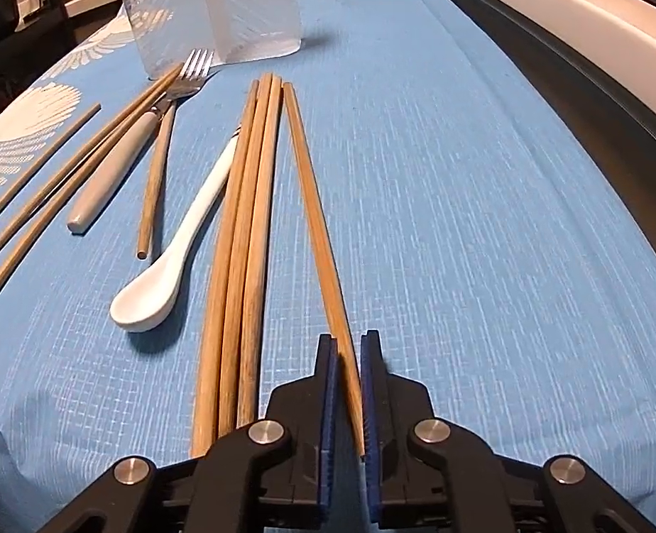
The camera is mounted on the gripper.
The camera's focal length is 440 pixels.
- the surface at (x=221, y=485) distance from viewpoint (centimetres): 6.6
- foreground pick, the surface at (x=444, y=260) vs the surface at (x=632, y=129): surface at (x=444, y=260)
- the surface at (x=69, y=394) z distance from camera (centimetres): 13.0
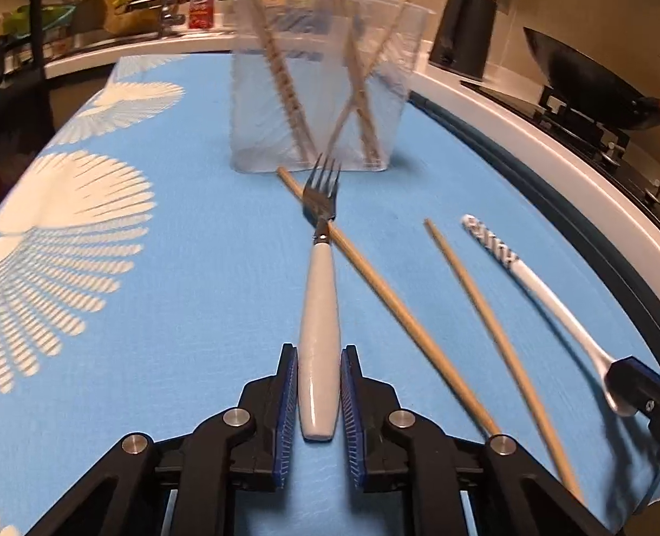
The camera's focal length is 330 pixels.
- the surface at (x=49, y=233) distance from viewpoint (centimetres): 16.6
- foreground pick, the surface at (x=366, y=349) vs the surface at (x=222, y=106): surface at (x=366, y=349)
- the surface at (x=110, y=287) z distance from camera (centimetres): 15.1
